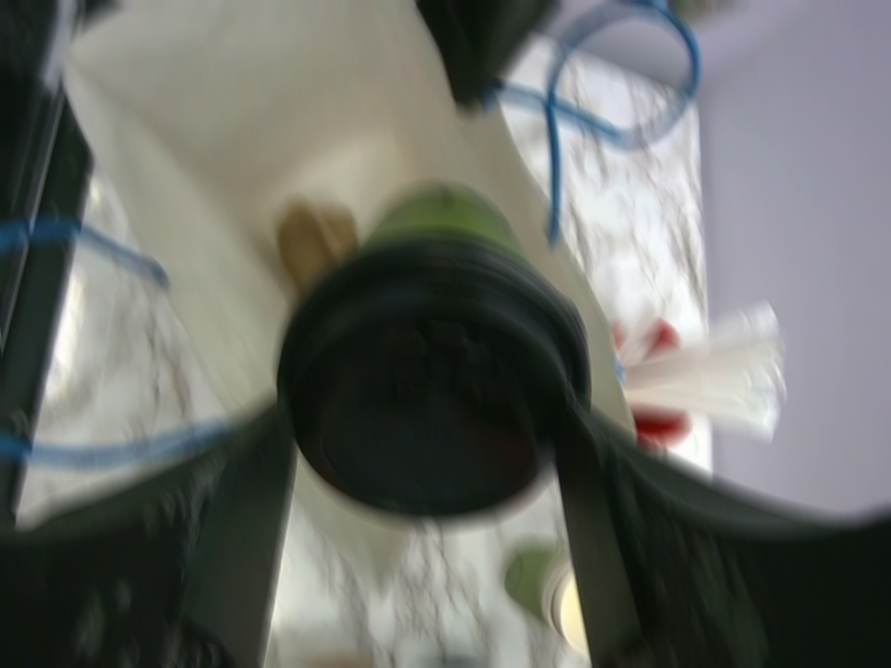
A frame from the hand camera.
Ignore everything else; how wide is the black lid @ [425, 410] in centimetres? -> 7.5
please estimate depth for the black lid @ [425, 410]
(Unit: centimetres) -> 14.0
